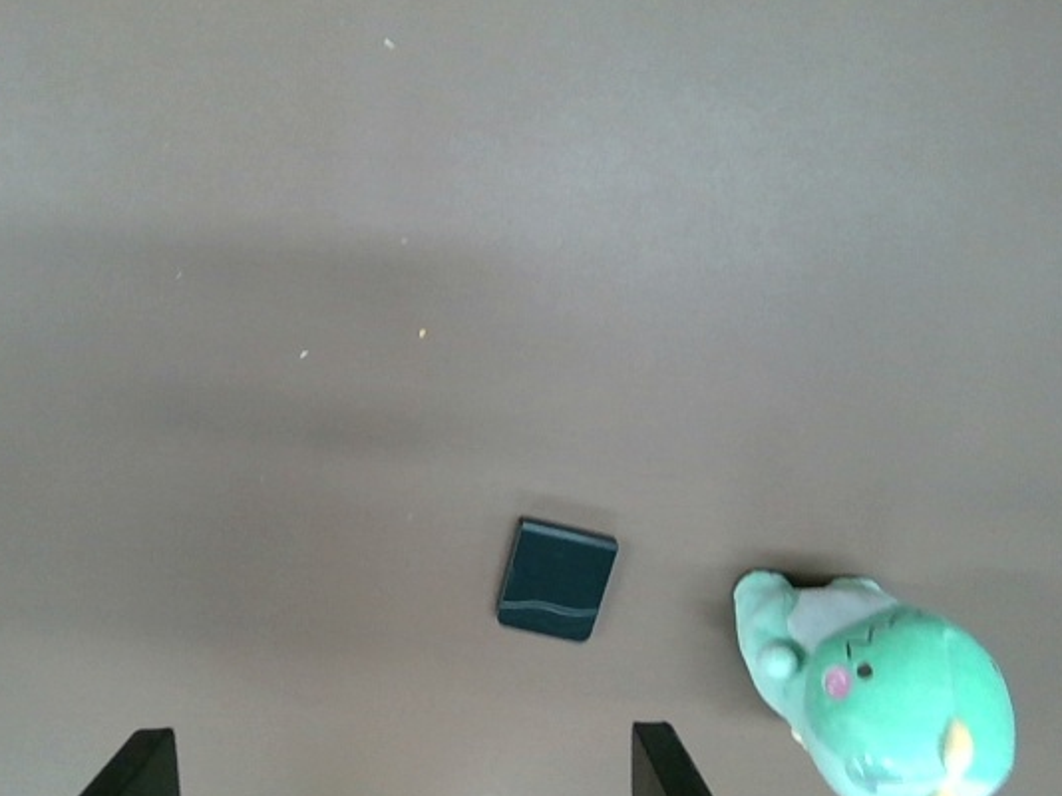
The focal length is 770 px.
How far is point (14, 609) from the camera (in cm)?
60.4
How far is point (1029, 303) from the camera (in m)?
0.49
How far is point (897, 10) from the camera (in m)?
0.45
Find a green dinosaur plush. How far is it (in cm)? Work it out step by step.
Location: (891, 695)
Opposite edges: (805, 749), (937, 616)
Apparent span = sqrt((937 - 805)^2 + (749 - 616)^2) = 187 px
True span ≈ 10.6 cm
Distance = focal length * true span / apparent span = 770 * 10.6 / 187 = 43.6 cm
